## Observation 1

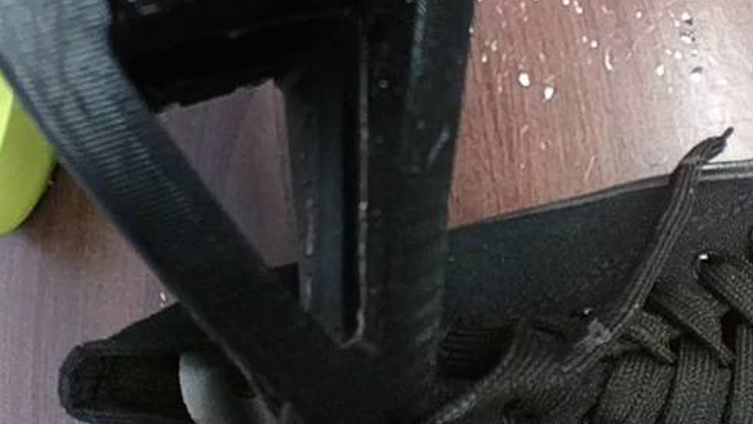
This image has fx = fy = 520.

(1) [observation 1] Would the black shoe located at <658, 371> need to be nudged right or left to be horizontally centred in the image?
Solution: left
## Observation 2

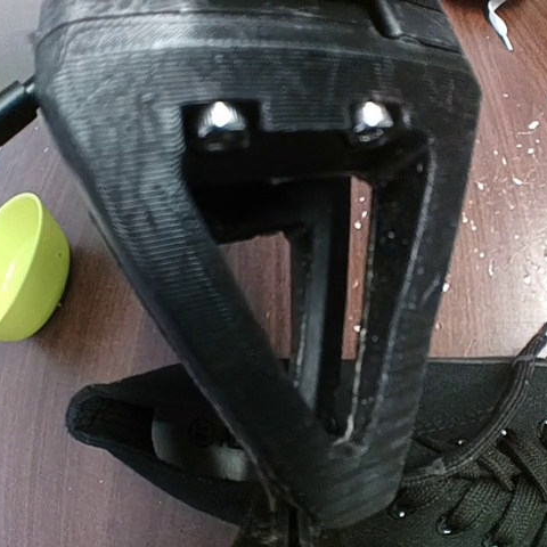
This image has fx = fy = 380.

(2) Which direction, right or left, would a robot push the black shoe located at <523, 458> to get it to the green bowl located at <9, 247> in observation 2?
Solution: left
